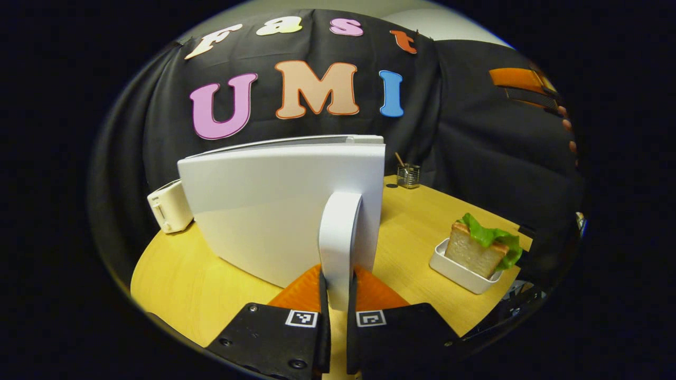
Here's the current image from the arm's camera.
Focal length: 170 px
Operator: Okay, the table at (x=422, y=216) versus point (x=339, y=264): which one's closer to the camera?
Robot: Point (x=339, y=264) is closest.
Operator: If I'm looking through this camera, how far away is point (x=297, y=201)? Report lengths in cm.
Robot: It's about 12.1 cm away.
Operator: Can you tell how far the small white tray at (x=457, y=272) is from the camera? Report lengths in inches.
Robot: The camera is 7.8 in from the small white tray at (x=457, y=272).
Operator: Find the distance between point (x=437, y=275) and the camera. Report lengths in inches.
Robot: That's 9.3 in.
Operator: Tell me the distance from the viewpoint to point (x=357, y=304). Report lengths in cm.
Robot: Roughly 7.6 cm.
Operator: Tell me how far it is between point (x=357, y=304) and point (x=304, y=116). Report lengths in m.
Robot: Close to 0.658 m.
